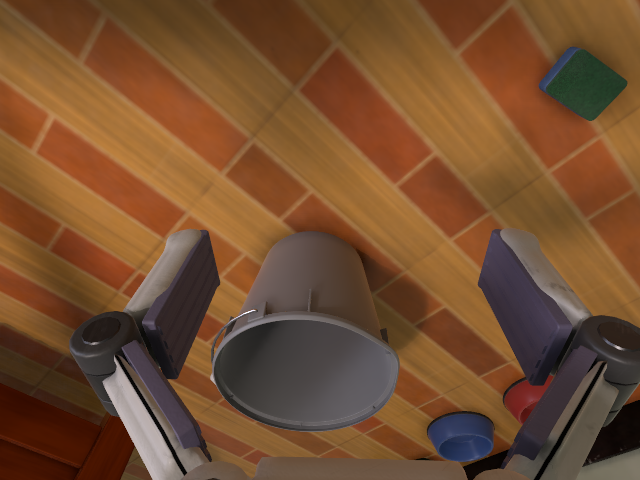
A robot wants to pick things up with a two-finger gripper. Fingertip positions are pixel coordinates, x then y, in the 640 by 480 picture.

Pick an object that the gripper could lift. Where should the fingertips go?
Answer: [[554, 110], [604, 54]]

